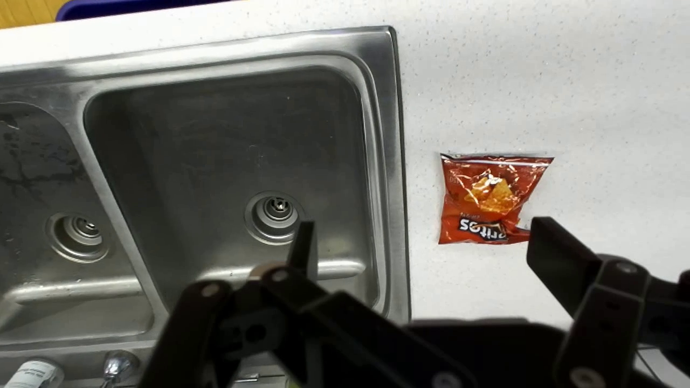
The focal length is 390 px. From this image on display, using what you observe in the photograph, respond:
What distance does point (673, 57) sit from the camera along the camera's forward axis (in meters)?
0.460

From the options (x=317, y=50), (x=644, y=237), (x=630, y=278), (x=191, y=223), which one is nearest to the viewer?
(x=630, y=278)

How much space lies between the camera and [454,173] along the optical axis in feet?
1.621

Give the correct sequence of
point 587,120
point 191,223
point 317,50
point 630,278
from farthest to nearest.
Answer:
point 191,223 > point 587,120 > point 317,50 > point 630,278

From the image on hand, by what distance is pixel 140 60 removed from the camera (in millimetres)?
458

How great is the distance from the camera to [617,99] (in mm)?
484

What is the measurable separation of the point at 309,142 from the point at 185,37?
0.824ft

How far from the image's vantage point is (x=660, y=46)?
0.454m

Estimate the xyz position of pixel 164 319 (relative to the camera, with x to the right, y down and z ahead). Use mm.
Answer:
(-316, 222, 674)

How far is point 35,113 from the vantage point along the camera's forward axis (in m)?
0.620

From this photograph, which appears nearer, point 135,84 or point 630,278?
point 630,278

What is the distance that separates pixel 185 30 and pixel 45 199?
1.574ft

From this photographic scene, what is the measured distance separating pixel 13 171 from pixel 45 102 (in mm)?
281

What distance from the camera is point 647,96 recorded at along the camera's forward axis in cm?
48.3

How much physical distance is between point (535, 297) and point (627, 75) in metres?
0.357

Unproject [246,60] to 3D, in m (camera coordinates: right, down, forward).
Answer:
(-0.119, -0.151, 0.461)

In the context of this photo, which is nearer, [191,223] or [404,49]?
[404,49]

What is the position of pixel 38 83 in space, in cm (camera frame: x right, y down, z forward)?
(-37.3, -12.7, 47.3)

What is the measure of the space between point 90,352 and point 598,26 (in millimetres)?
918

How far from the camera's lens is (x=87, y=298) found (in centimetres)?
77.0

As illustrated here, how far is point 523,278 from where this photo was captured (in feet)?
2.039

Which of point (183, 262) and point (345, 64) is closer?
point (345, 64)

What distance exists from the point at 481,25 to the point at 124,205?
53.5 centimetres
